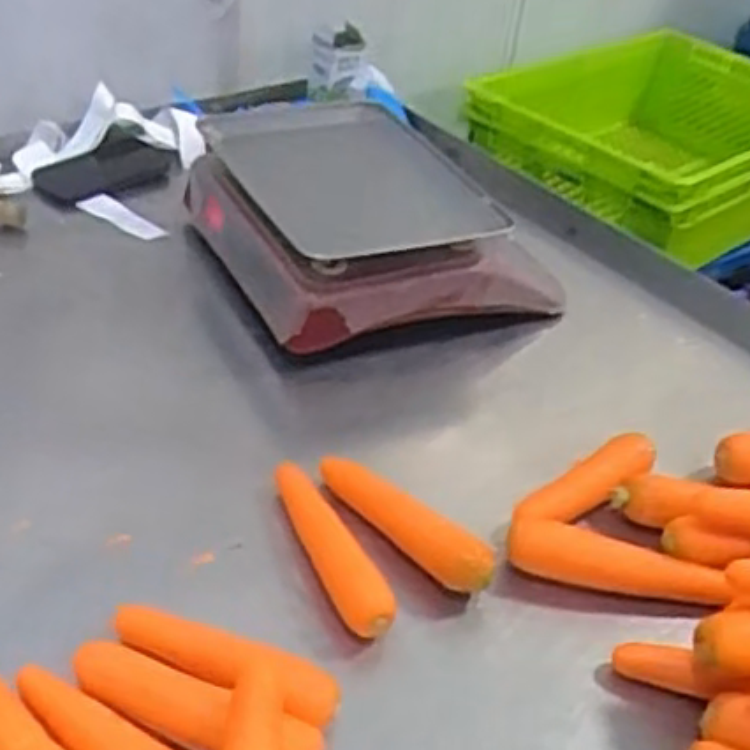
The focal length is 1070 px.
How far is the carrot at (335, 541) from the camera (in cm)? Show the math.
Edges: (283, 462), (382, 636)
Physical span ≈ 15.3 cm
Apparent span = sqrt((382 - 283)^2 + (636 - 462)^2) = 200 px
Depth = focal length * physical span / apparent span = 1070 * 15.3 / 200 = 81.9 cm
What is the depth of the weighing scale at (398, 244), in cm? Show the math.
Edges: (190, 223), (515, 225)
Physical span ≈ 36.3 cm
Apparent span = sqrt((515 - 190)^2 + (225 - 223)^2) = 325 px
Depth = focal length * physical span / apparent span = 1070 * 36.3 / 325 = 119.5 cm
